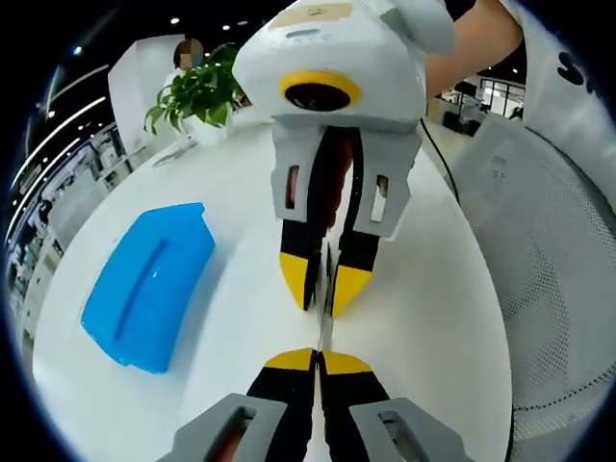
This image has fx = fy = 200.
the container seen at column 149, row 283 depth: 179 mm
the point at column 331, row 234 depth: 211 mm
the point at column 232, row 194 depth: 288 mm
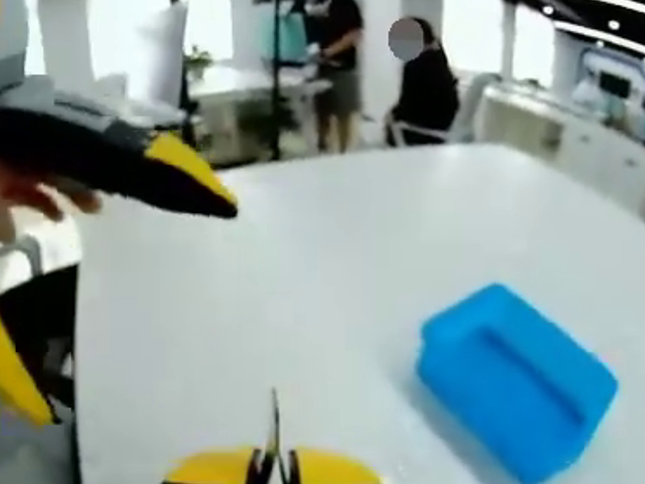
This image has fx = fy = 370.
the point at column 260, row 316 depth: 369 mm
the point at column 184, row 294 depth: 390 mm
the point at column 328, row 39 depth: 2179 mm
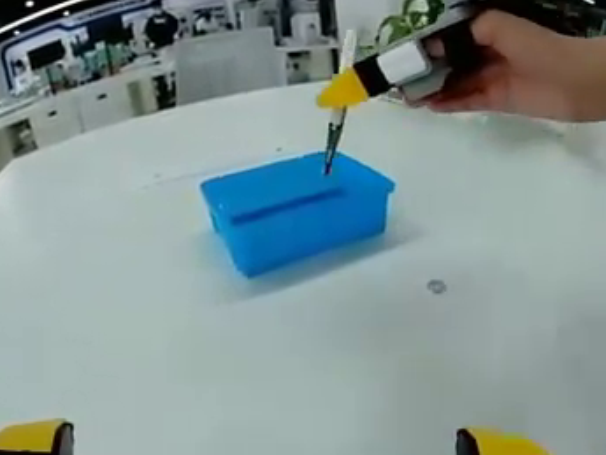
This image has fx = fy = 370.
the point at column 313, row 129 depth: 696 mm
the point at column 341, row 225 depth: 350 mm
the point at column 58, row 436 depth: 72 mm
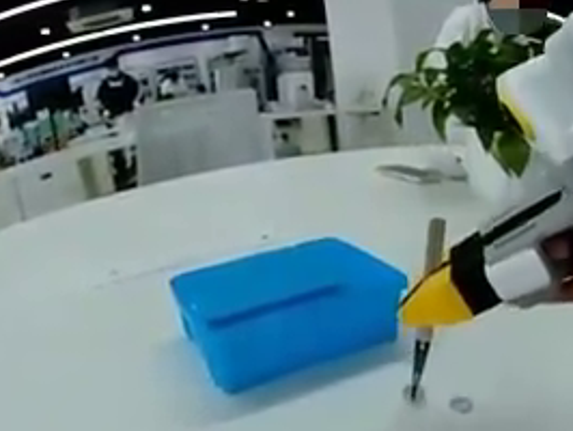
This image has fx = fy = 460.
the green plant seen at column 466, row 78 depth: 714 mm
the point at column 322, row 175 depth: 965 mm
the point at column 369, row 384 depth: 311 mm
